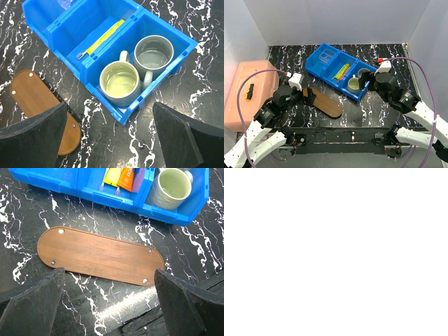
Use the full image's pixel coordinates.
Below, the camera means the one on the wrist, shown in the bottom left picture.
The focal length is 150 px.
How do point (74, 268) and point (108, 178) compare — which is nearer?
point (74, 268)

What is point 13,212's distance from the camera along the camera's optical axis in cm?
36.9

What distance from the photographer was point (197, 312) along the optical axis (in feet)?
0.25

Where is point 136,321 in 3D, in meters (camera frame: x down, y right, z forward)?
(0.167, 0.059, 0.362)

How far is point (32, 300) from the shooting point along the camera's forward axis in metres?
0.09

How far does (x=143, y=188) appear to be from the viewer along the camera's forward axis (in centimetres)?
34.3

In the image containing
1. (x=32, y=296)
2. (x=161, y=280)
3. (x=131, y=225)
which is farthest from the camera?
(x=131, y=225)

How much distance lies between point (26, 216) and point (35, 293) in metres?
0.34

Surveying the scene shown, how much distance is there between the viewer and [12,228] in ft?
1.18

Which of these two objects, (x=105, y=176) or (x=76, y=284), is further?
(x=105, y=176)

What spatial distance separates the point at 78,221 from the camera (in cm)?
39.6

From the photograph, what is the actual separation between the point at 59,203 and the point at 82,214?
0.209 ft

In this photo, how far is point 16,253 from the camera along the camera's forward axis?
0.35 meters

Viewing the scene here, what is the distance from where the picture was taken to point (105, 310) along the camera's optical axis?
35.6cm

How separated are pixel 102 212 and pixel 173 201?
0.597ft

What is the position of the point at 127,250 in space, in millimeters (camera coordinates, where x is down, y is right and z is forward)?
(-4, 38, 374)
